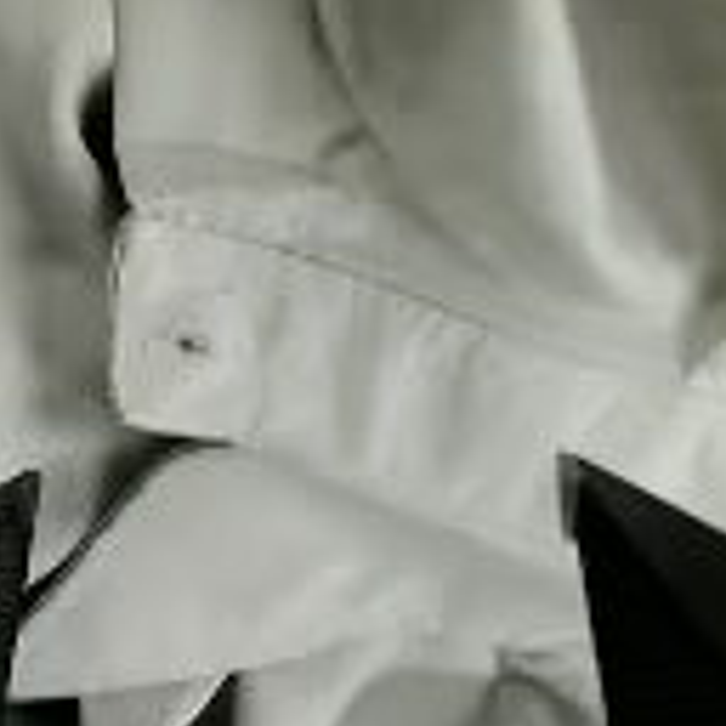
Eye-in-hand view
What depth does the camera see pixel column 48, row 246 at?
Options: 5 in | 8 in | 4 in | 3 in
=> 8 in
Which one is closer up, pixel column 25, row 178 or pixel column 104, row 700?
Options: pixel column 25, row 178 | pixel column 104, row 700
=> pixel column 25, row 178
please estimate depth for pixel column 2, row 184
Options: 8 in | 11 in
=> 8 in
